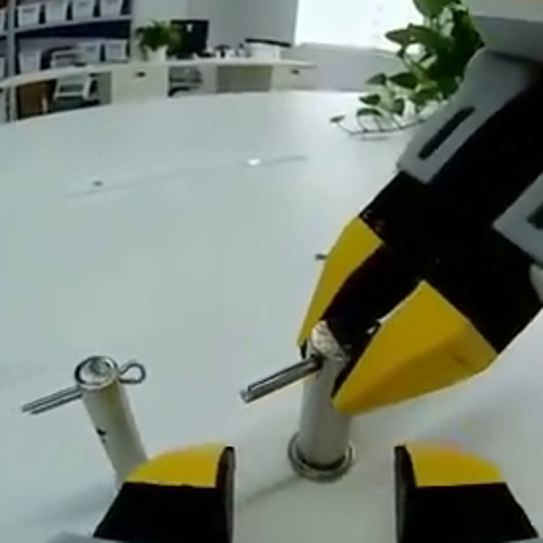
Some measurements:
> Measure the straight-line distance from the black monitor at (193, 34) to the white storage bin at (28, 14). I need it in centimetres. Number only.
232.4
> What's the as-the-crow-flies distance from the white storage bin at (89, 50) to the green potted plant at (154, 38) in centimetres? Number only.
190.8
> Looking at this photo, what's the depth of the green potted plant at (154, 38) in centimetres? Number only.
282.5
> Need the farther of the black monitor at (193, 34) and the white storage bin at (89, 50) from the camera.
white storage bin
